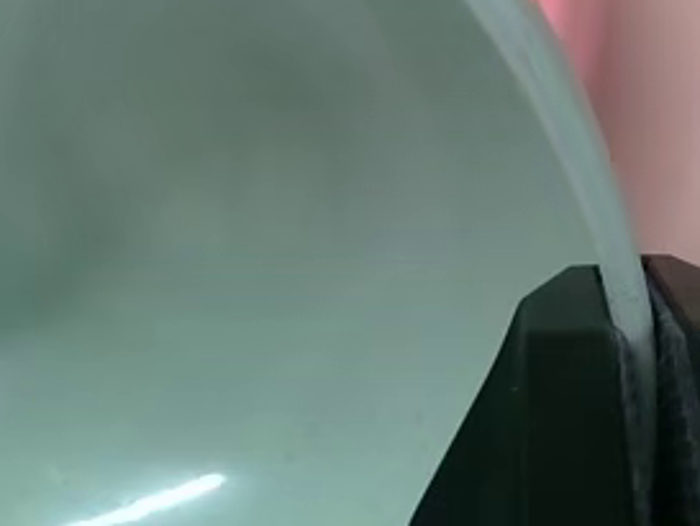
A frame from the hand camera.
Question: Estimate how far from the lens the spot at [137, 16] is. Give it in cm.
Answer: around 12.6 cm

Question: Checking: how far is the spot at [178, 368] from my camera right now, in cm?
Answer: around 14.9 cm

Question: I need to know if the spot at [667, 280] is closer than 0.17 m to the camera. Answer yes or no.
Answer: yes

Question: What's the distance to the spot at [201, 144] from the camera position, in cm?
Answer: around 13.5 cm

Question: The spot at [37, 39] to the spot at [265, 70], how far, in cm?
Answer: around 3.1 cm

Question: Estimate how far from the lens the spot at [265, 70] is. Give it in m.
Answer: around 0.124 m

